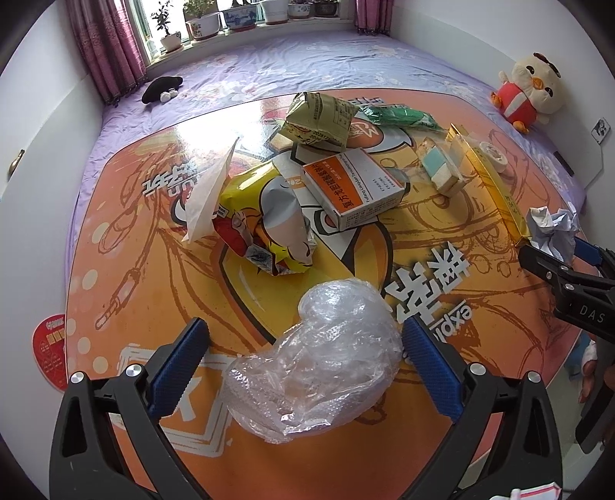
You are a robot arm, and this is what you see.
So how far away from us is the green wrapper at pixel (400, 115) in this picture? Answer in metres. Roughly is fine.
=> 0.21 m
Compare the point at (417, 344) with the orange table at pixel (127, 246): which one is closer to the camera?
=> the point at (417, 344)
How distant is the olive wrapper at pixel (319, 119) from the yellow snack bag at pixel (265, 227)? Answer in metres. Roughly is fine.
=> 0.08 m
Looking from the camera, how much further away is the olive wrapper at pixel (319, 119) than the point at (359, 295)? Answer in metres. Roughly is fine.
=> 0.05 m
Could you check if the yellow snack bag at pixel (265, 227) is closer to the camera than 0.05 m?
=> no
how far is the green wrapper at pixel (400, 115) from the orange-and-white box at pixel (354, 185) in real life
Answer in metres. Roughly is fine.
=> 0.14 m
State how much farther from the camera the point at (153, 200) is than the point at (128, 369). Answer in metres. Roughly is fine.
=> 0.10 m
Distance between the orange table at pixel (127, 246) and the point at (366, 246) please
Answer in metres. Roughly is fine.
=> 0.17 m
